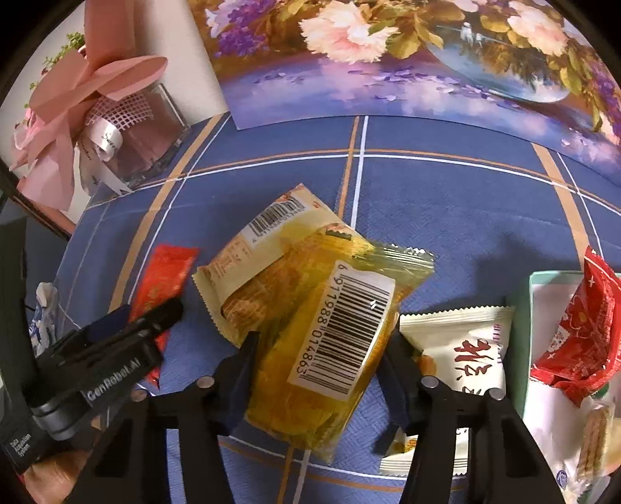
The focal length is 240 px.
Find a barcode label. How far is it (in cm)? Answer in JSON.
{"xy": [350, 315], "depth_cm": 8.9}
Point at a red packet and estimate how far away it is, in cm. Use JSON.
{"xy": [169, 264], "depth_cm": 17.8}
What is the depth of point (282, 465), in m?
0.104
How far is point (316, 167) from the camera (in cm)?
18.7
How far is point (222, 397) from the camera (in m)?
0.067
